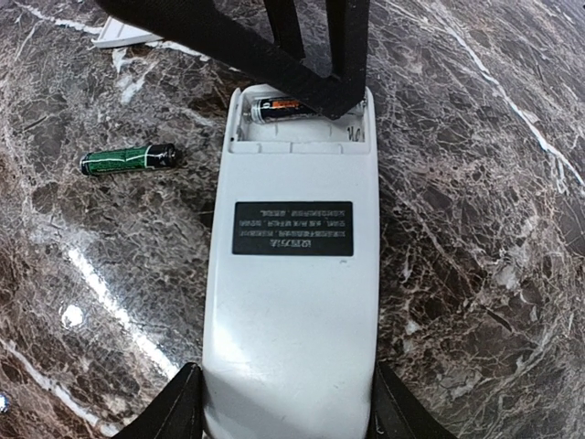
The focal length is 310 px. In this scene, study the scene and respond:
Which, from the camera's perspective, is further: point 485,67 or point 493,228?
point 485,67

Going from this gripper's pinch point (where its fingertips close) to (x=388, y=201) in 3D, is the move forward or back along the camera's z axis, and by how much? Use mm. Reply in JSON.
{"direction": "forward", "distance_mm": 25}

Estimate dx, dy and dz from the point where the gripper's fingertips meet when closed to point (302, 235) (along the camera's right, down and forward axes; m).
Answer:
(0.005, -0.047, 0.001)

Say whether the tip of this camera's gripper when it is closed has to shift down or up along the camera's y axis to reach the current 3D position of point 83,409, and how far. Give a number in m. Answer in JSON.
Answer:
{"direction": "down", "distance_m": 0.026}

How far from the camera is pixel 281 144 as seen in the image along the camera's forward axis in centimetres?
10.3

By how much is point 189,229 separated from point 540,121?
0.637 feet

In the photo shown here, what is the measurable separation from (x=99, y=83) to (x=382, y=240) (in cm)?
15.6

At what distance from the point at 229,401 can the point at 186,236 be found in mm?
61

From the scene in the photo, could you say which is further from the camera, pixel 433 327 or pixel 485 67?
pixel 485 67

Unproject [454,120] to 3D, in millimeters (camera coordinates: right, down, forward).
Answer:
(81, -48, 129)

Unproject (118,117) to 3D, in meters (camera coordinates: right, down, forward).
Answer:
(-0.077, -0.048, 0.127)

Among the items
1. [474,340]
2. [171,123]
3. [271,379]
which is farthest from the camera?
[171,123]

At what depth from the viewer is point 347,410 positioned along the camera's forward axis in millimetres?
79

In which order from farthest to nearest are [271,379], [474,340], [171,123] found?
[171,123] → [474,340] → [271,379]

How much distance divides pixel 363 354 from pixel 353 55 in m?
0.09

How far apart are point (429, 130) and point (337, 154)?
0.06 m

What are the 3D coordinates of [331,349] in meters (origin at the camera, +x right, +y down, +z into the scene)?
(0.014, 0.037, 0.084)

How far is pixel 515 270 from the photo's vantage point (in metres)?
0.11

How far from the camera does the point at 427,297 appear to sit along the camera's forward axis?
10.9 centimetres

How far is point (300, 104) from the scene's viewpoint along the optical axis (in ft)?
0.36

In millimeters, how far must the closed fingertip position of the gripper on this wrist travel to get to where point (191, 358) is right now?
35

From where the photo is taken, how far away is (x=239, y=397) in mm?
83

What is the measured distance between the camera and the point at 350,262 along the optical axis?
3.57 inches

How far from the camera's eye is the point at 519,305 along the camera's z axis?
0.11 m

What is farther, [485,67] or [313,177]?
[485,67]

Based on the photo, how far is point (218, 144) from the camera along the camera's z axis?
0.405 ft

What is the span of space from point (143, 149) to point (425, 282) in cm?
12.1
